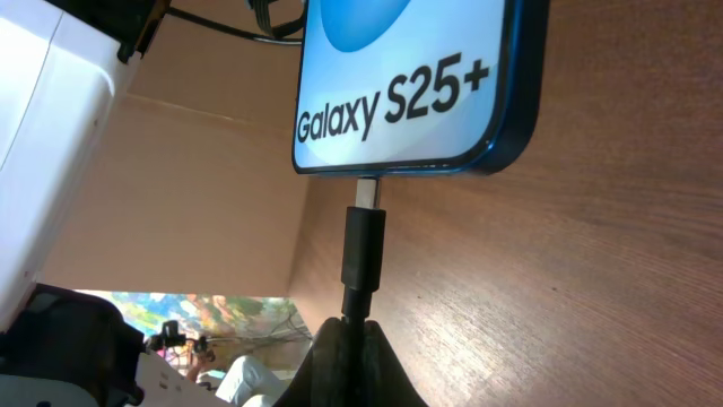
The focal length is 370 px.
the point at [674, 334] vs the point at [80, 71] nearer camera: the point at [80, 71]
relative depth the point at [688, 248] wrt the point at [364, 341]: 15.2 centimetres
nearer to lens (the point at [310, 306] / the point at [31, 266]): the point at [31, 266]
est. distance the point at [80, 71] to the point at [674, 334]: 36.8 centimetres
